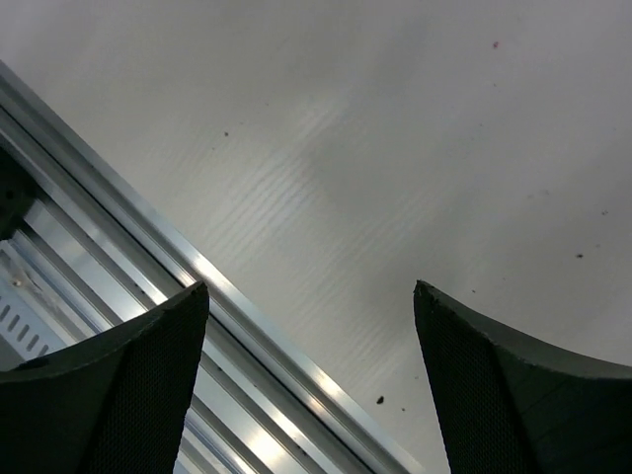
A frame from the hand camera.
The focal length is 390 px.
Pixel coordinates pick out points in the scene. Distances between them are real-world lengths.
what is distance between the spot at (484, 59) and the spot at (43, 76)
Tell me briefly.
I'd say 11.5 inches.
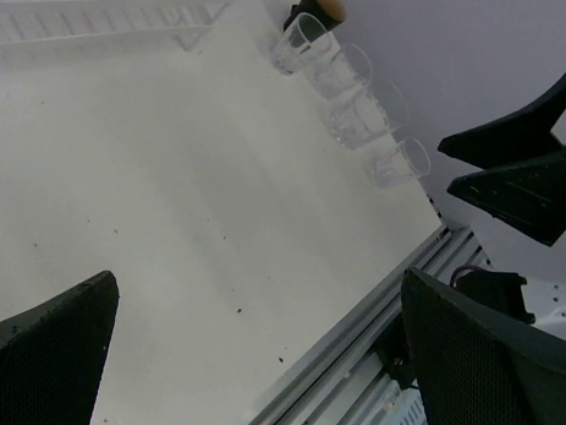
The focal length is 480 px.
what is distance between the spot at (154, 216) and the spot at (207, 337)
Tell me briefly.
I'd say 5.1 inches.
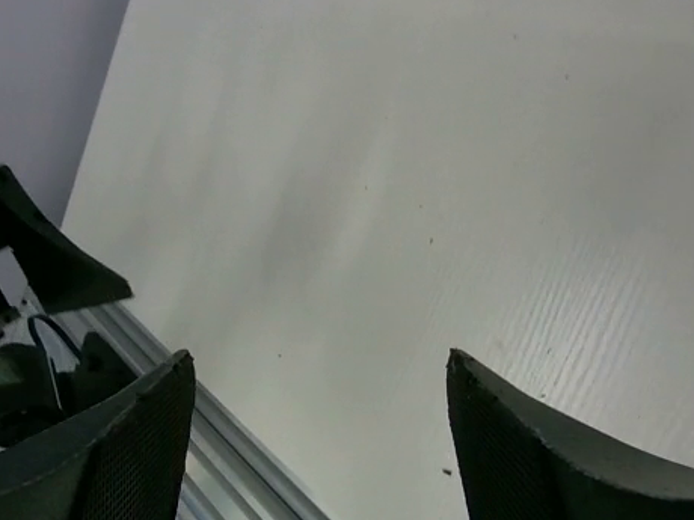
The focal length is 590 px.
what is distance between the spot at (335, 294) and the spot at (408, 146)
Tell me briefly.
I'd say 4.8 inches.
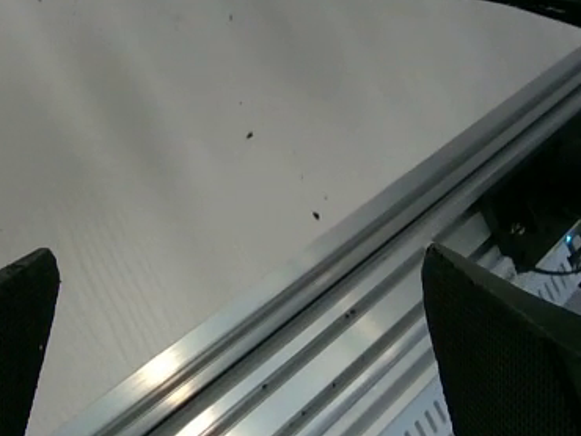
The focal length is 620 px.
what is distance between the spot at (278, 198) and the spot at (467, 262)
Tell me briefly.
I'd say 10.6 inches.
